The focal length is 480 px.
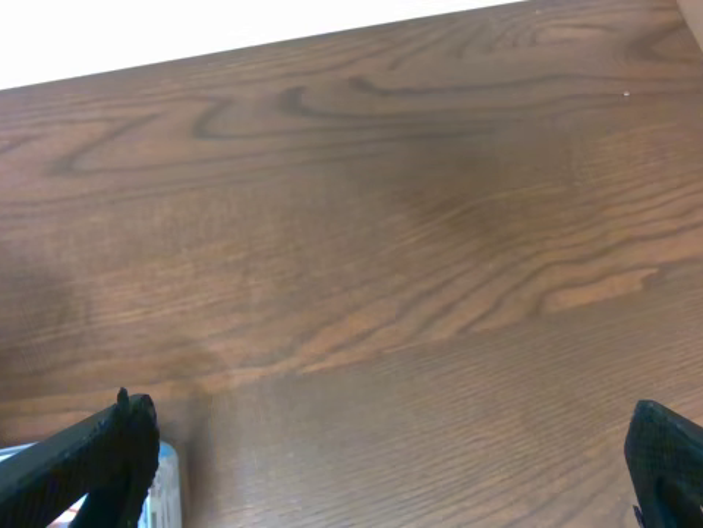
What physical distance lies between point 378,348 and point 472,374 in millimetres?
84

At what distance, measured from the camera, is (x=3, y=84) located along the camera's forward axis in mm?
506

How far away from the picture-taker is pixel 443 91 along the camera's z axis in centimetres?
49.2

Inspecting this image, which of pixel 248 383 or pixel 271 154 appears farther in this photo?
pixel 271 154

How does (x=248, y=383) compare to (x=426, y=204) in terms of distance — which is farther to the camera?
(x=426, y=204)

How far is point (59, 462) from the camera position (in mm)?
72

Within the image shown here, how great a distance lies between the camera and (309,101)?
0.495 metres

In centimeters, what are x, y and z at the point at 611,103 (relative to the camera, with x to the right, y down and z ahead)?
(27.6, -17.1, 48.0)

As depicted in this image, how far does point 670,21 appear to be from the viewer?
0.511 m

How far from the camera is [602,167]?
1.500 feet

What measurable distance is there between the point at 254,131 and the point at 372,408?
29.2cm

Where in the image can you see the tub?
(163, 477)

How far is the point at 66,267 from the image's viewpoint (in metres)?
0.450

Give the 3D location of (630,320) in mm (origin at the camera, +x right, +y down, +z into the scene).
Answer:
(252, 51, 408)

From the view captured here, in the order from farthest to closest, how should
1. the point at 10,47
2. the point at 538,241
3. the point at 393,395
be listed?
the point at 10,47 → the point at 538,241 → the point at 393,395

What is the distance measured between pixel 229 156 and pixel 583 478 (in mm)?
431

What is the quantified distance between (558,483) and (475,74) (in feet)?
1.323

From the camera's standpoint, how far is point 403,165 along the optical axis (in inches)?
18.39
